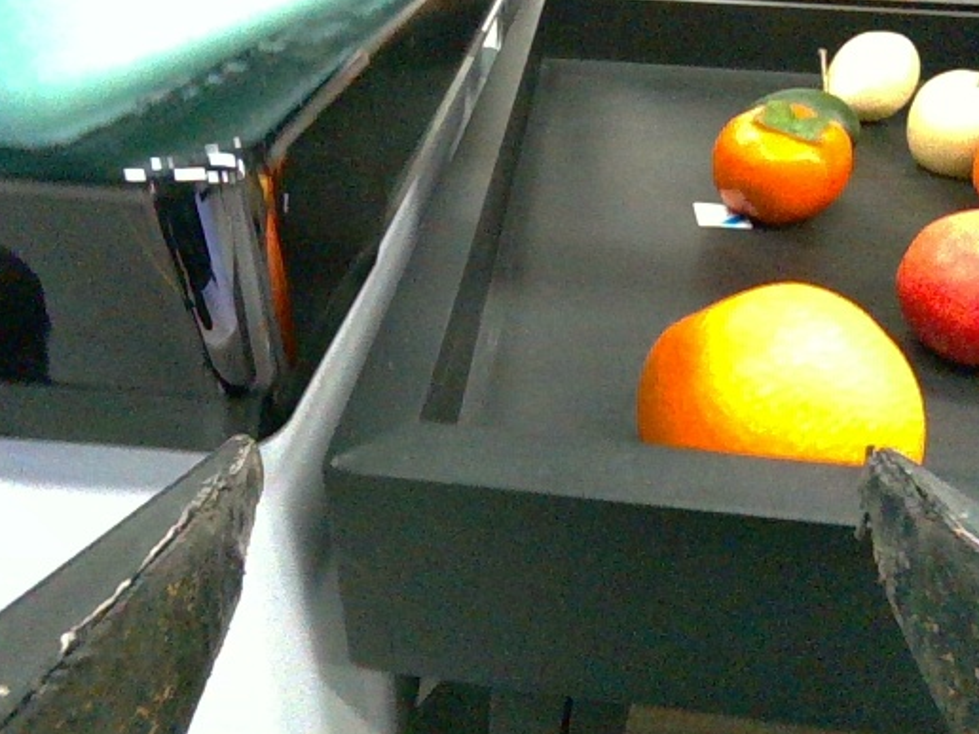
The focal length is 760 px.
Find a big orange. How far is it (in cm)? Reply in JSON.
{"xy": [784, 378], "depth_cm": 21.8}
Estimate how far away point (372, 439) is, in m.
0.190
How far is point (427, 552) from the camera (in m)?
0.189
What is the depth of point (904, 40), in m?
0.646
